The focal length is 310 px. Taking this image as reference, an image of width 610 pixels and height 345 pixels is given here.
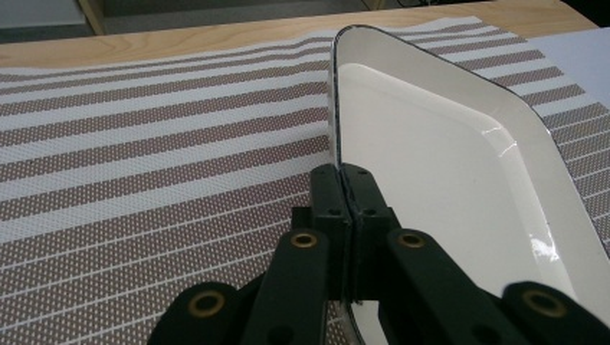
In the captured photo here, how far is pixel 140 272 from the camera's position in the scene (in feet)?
0.452

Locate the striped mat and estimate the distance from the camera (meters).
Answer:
(144, 144), 0.175 meters

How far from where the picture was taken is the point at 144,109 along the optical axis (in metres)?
0.188

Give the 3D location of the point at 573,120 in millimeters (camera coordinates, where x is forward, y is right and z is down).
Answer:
(230, 198, -39)

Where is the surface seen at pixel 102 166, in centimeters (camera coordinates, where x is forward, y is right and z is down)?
(16.4, -10.8, -0.3)

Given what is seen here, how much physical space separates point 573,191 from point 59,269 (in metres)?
0.254

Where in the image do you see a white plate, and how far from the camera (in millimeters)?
(446,173), 171 millimeters

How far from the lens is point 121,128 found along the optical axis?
0.179 m

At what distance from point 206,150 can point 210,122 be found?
0.80 inches

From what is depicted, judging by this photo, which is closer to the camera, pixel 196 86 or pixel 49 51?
pixel 196 86

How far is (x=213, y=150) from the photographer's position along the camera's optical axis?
178 millimetres

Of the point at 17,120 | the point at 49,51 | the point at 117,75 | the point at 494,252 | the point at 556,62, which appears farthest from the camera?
the point at 556,62

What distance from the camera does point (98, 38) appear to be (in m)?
0.251

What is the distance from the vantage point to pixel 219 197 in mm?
162

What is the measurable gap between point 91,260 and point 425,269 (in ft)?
0.471

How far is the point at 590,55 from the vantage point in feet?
0.921

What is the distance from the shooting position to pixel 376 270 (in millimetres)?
75

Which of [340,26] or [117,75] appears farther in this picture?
[340,26]

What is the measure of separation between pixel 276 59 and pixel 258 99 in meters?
0.049
